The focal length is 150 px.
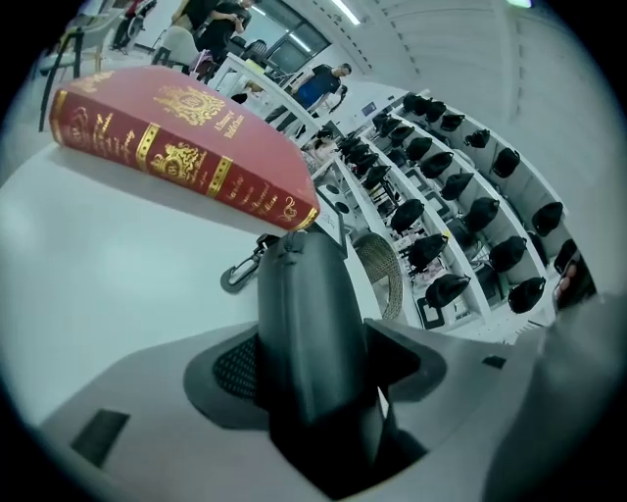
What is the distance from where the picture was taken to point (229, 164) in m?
0.092

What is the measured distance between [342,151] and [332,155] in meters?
0.436

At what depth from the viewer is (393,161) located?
4.057ft

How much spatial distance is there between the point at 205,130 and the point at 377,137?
1764 millimetres

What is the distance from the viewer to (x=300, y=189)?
5.95 inches

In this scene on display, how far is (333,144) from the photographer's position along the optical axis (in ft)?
5.745

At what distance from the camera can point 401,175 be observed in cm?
99.0

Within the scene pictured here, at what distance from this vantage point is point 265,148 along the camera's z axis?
144 millimetres

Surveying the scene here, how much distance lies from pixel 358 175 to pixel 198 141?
1.467 m

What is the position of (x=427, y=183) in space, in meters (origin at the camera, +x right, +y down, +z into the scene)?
(0.965, -0.563, 1.043)

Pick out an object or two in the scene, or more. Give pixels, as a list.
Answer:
- metal clip (237, 276)
- case (313, 334)

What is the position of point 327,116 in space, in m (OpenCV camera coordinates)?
(0.308, -3.572, 3.187)

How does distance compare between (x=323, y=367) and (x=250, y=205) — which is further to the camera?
(x=250, y=205)

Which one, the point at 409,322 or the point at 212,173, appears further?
the point at 409,322

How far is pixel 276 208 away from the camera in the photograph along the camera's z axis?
0.451 ft

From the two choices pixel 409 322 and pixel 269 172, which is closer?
pixel 269 172

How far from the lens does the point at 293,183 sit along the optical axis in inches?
5.76

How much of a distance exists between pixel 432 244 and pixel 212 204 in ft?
3.150
